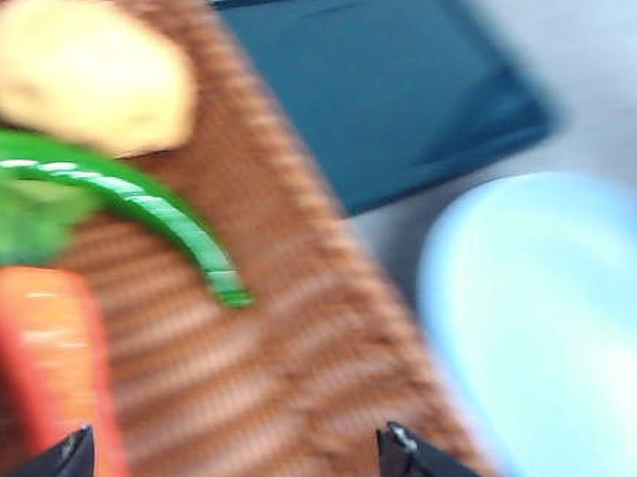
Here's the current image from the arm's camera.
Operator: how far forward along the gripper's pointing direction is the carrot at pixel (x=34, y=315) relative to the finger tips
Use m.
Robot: 0.113
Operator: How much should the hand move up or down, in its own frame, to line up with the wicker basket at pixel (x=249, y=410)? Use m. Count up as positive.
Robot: -0.074
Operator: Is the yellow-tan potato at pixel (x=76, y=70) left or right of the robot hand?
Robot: left
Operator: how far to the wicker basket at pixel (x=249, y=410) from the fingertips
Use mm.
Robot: 166
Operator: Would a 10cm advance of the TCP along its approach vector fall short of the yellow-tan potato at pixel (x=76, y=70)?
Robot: Yep
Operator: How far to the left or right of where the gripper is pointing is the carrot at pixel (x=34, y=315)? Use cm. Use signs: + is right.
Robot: -7.5
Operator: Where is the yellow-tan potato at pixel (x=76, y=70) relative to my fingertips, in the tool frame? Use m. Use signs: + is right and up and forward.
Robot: (-0.065, 0.069, 0.170)
